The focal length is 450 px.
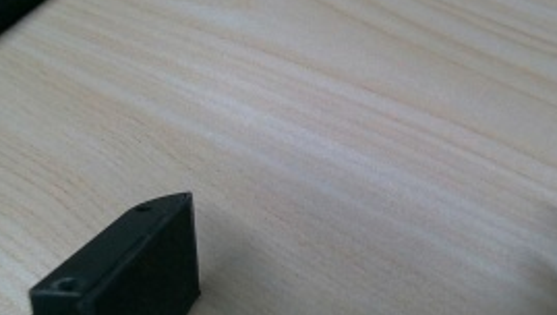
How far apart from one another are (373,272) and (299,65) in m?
0.066

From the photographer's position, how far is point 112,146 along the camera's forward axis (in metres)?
0.127

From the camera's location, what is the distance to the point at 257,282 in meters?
0.102

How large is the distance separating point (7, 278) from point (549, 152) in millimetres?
136

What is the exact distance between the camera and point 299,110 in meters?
0.126

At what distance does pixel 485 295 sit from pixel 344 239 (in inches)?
1.34

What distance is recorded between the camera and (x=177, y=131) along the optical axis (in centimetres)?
12.7

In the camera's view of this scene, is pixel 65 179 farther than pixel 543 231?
Yes

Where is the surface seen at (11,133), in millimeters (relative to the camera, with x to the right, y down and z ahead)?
(-72, -6, 133)

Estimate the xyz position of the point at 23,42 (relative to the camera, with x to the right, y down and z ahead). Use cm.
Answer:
(-7.8, -3.5, 15.2)

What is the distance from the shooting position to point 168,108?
0.132 m

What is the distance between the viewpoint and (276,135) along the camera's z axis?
4.83 inches

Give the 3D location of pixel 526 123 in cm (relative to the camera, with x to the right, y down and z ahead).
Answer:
(6.8, -1.0, 11.5)

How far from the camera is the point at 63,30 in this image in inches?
6.04

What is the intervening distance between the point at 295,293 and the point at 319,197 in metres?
0.024

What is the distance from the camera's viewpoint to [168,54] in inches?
5.62

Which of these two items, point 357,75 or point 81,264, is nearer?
point 81,264

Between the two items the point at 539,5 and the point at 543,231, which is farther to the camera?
the point at 539,5

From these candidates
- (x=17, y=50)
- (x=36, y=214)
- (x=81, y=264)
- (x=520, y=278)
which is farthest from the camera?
(x=17, y=50)

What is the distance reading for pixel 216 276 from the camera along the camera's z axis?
104mm

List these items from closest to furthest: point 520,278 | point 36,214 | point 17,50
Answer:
1. point 520,278
2. point 36,214
3. point 17,50

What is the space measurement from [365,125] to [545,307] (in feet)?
0.204

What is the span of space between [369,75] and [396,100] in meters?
0.012
